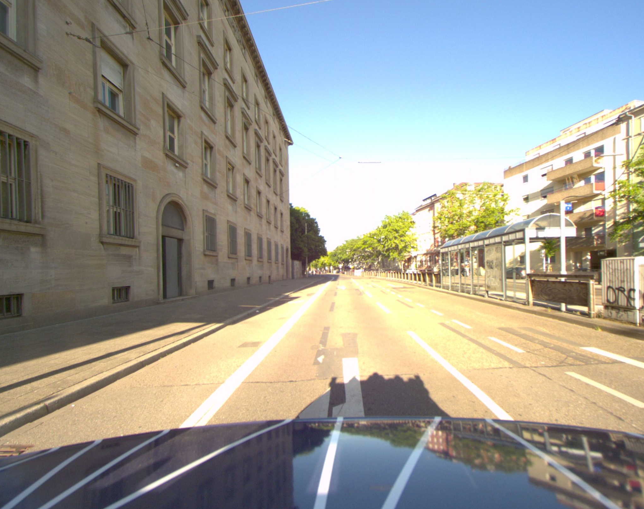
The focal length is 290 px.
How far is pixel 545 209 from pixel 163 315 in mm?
42959

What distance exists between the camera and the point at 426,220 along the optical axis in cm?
6483

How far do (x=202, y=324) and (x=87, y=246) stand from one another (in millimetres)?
3994

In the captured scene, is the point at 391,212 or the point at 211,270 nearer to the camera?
the point at 211,270

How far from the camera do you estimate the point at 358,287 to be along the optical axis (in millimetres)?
23816

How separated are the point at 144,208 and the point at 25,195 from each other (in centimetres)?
424

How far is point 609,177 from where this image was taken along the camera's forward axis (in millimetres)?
28319

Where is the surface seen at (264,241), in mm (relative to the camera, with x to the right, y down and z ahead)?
(-5369, -1155, 28145)

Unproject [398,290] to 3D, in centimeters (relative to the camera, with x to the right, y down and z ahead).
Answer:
(522, 248, 1902)

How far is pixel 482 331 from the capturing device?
6853mm

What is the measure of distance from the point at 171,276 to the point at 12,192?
22.2 ft

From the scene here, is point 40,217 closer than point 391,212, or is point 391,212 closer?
point 40,217

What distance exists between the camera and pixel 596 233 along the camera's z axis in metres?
29.3

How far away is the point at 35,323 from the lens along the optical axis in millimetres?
7382

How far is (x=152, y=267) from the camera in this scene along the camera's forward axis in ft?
38.7

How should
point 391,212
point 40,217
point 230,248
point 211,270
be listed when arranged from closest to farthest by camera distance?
point 40,217 < point 211,270 < point 230,248 < point 391,212

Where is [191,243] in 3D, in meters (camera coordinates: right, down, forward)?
(-6.33, -0.47, 14.72)

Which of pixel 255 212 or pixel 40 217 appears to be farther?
pixel 255 212

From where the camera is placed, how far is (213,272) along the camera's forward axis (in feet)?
55.9

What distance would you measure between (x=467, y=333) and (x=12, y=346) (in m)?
9.88

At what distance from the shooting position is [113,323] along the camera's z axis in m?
8.83

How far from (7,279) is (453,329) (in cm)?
1049

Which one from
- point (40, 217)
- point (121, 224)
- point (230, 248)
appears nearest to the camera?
point (40, 217)
